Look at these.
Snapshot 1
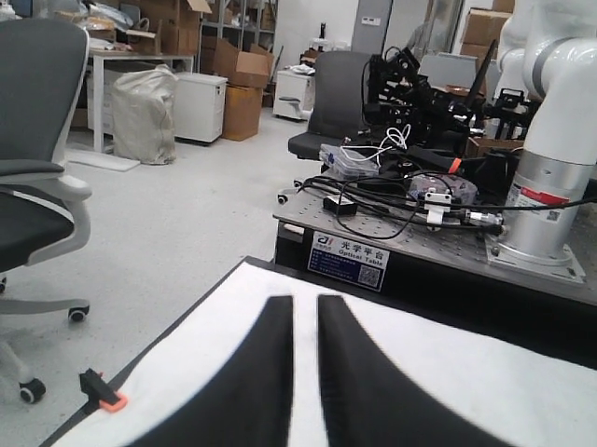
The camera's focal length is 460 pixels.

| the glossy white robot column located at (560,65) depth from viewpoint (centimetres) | 58 |
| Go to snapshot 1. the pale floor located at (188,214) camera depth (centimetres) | 275 |
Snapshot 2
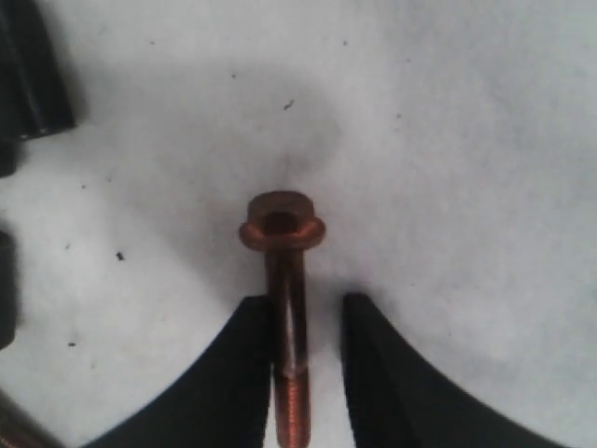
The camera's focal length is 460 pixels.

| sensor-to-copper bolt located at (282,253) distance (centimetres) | 11 |
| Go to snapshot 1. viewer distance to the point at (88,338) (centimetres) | 163 |
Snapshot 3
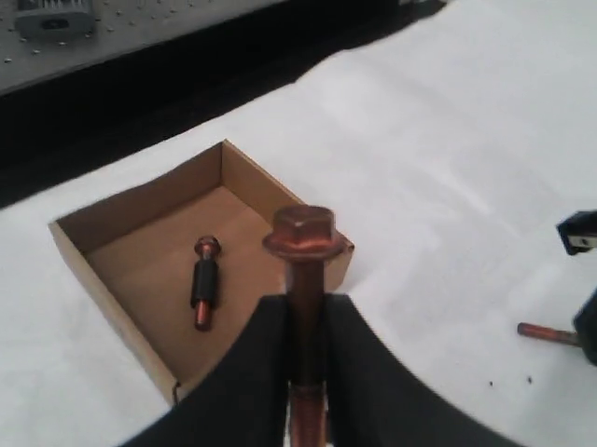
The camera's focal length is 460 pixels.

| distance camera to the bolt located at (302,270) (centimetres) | 10 |
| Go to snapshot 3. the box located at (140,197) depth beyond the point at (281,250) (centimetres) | 25 |
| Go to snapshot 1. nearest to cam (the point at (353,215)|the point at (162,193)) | point at (353,215) |
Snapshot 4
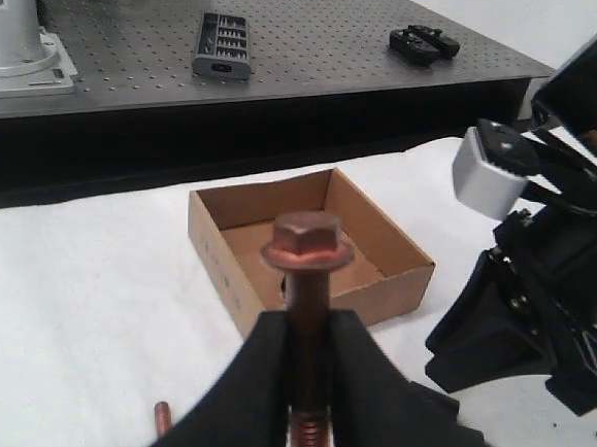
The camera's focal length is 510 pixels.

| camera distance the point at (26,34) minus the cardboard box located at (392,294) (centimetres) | 11 |
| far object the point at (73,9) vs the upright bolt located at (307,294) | point at (73,9) |
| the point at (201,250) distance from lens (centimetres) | 43 |
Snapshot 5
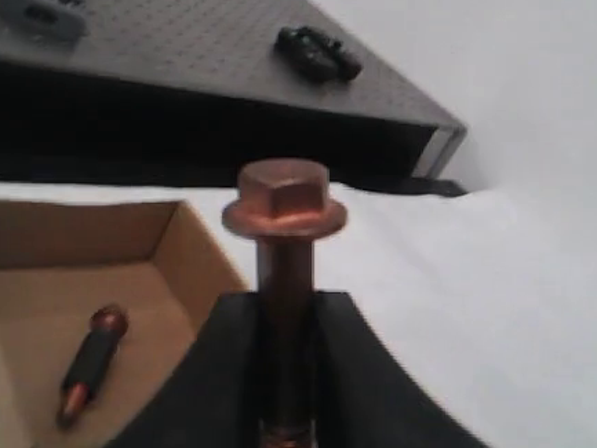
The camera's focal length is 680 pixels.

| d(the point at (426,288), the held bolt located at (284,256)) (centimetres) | 51 |
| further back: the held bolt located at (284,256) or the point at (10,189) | point at (10,189) |
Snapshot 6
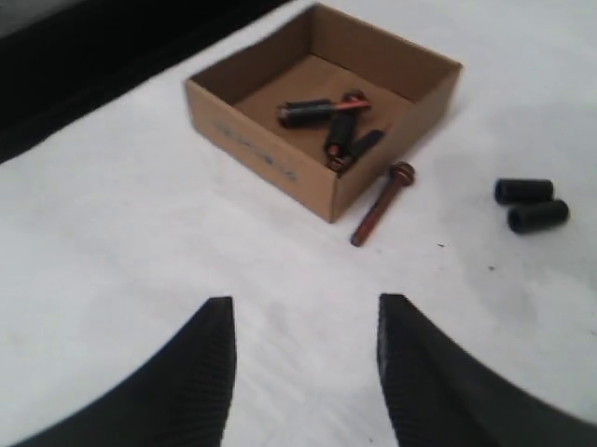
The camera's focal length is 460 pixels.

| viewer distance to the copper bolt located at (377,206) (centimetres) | 32 |
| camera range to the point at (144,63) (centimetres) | 45 |
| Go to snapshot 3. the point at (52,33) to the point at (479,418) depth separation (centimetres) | 13 |
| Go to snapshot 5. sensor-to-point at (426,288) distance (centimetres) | 60 |
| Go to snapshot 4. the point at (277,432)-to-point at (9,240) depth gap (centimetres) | 33 |
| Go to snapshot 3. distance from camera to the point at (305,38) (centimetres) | 61 |
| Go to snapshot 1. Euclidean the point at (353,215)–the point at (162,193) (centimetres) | 252 |
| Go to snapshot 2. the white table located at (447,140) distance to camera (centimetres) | 11 |
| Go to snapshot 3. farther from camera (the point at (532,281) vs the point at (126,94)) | point at (126,94) |
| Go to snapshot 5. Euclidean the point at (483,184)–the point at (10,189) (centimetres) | 61 |
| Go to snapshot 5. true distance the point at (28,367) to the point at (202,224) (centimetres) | 13 |
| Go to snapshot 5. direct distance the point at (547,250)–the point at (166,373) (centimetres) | 55 |
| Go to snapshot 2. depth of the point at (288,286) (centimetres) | 11 |
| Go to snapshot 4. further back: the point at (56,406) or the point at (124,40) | point at (124,40) |
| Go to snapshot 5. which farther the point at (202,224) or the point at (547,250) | point at (547,250) |
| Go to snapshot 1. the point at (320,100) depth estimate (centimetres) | 302 |
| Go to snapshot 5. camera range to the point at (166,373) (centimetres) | 39 |
